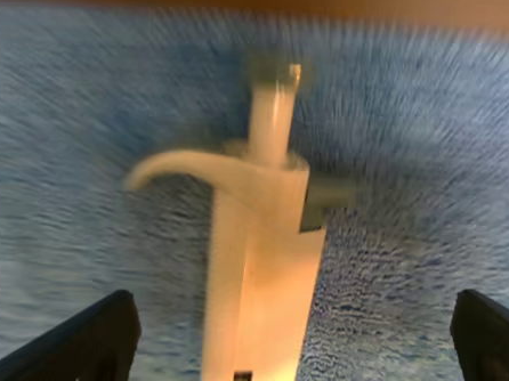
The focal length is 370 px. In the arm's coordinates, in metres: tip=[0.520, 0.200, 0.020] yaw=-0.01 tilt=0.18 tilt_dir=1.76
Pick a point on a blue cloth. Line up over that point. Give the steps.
Blue cloth: pixel (499, 176)
Spot straight below the gripper: (290, 287)
Error right in the picture ≈ 0.057 m
Error up in the picture ≈ 0.033 m
Picture right, in the arm's axes = (cos(yaw), sin(yaw)) = (cos(-0.01), sin(-0.01)) = (1.000, -0.010)
Picture up, in the arm's axes = (-sin(yaw), cos(yaw)) = (0.010, 1.000)
Move = error right × picture right + error up × picture up = 0.057 × (1.000, -0.010) + 0.033 × (0.010, 1.000) = (0.057, 0.032) m
Target = tip + move = (0.520, 0.200) + (0.057, 0.032) = (0.577, 0.232) m
Distance to move = √(0.057² + 0.032²) = 0.065 m
Already lined up (within 0.02 m)? 0.065 ≥ 0.02, so no
